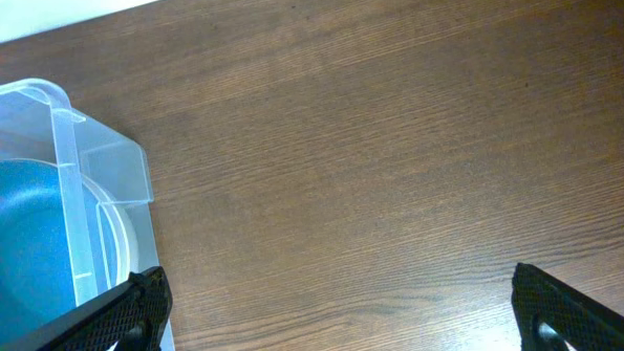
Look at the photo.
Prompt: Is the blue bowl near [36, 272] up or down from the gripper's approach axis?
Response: down

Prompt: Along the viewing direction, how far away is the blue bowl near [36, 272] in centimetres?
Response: approximately 33.8cm

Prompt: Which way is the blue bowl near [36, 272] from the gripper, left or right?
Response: left

